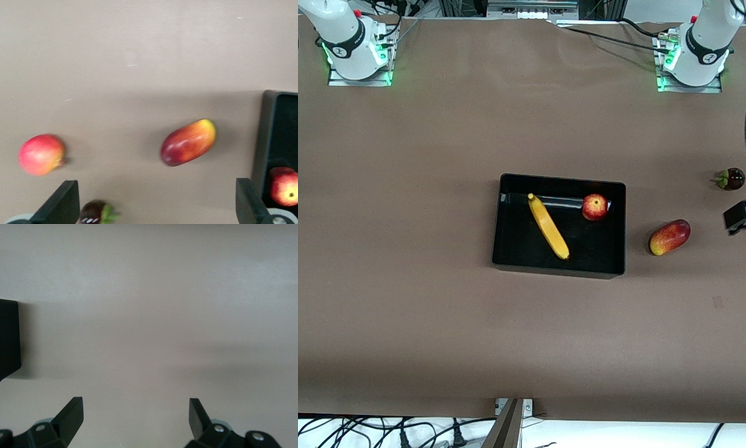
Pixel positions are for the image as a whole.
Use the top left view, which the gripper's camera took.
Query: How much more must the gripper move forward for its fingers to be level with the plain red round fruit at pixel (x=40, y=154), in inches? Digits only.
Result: 13.3
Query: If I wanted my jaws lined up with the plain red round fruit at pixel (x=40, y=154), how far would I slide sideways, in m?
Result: left: 0.251
